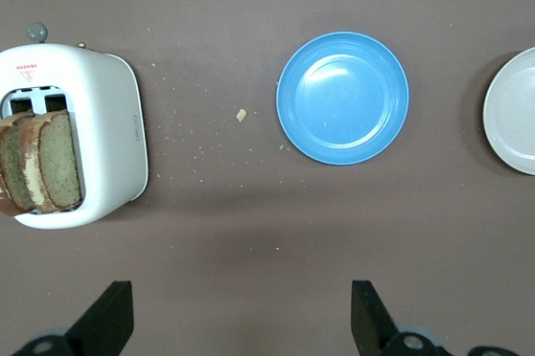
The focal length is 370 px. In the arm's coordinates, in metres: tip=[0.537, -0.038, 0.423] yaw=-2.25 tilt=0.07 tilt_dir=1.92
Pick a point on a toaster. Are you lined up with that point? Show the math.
Toaster: at (115, 130)
Where the gripper would land: (270, 147)
Offset right in the picture ~ -0.196 m
Offset up in the picture ~ 0.041 m
Picture right, in the arm's axes = (cos(yaw), sin(yaw)) = (cos(-2.25), sin(-2.25)) = (-0.628, -0.778)
Picture up, in the arm's axes = (-sin(yaw), cos(yaw)) = (0.778, -0.628)
Move = offset right * picture right + offset up * picture up = -0.196 * (-0.628, -0.778) + 0.041 * (0.778, -0.628) = (0.155, 0.127) m
Target = tip + move = (0.537, -0.038) + (0.155, 0.127) = (0.692, 0.089) m
Length of the move = sqrt(0.155**2 + 0.127**2) = 0.200 m
Lined up (within 0.02 m)? 0.200 >= 0.02, so no
